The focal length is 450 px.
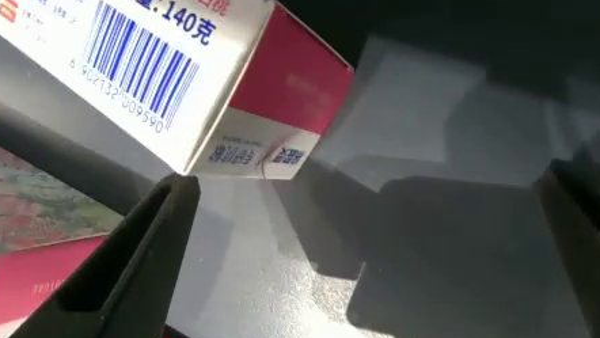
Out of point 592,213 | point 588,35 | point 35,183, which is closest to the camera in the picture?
point 592,213

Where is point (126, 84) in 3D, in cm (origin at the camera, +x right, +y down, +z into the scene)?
(-4.1, -2.0, 11.1)

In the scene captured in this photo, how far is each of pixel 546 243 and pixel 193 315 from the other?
13.2 cm

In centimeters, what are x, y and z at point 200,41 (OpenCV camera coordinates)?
(-2.2, -2.8, 10.2)

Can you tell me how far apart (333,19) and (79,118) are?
0.120m

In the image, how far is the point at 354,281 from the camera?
149 millimetres

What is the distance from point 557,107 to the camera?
0.397ft

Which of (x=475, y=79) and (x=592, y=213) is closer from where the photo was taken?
(x=592, y=213)

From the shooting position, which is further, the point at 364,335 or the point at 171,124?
the point at 364,335

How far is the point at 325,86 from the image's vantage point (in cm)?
13.4

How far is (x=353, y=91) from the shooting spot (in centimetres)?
14.5

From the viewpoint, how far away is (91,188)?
0.650 ft

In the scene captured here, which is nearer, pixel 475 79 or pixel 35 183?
pixel 475 79

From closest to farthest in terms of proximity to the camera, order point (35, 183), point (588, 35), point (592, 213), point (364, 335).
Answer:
1. point (592, 213)
2. point (588, 35)
3. point (364, 335)
4. point (35, 183)

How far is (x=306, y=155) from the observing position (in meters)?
0.151

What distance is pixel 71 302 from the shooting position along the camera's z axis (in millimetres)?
82

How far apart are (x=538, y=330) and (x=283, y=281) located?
84 millimetres

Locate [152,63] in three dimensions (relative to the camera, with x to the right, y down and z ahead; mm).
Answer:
(-34, -24, 108)

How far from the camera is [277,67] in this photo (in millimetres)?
110

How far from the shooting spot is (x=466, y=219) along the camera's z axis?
13.1 cm

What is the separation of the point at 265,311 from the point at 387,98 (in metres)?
0.088

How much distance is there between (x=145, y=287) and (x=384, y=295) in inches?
3.19

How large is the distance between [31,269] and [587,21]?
0.600ft
